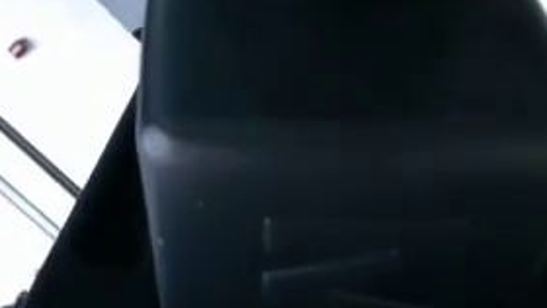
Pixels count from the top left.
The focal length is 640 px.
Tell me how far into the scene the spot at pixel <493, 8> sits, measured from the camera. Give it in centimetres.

About 6 centimetres.

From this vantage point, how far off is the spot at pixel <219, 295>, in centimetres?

Roughly 6 centimetres from the viewpoint.

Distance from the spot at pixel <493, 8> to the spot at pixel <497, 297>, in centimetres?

The distance is about 3 centimetres.

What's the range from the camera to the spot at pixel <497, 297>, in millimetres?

It's roughly 65 millimetres from the lens.

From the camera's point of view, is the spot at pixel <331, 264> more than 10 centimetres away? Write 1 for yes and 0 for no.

0

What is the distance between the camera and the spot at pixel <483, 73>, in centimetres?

Depth: 6 centimetres.

